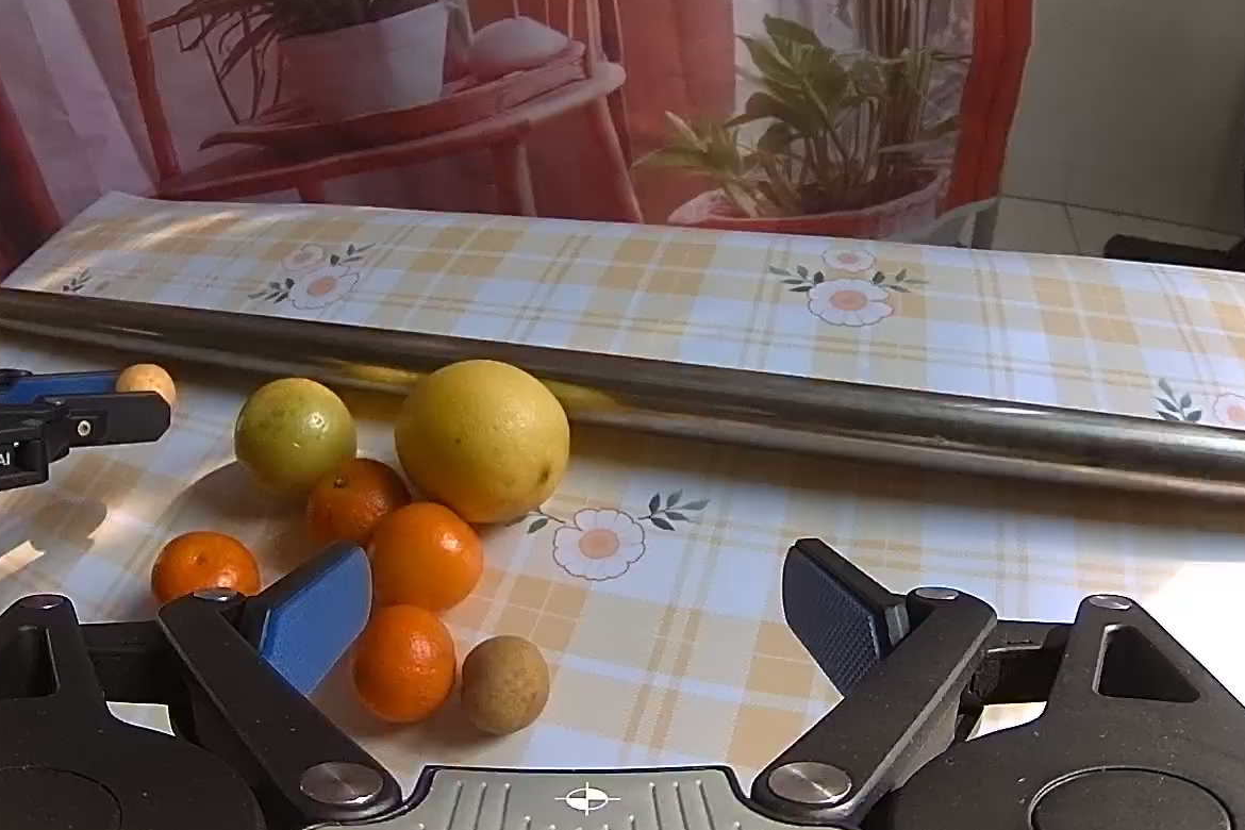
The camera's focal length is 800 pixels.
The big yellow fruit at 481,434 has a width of 0.058 m.
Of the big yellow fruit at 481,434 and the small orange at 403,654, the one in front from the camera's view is the small orange.
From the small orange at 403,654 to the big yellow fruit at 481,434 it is 0.074 m.
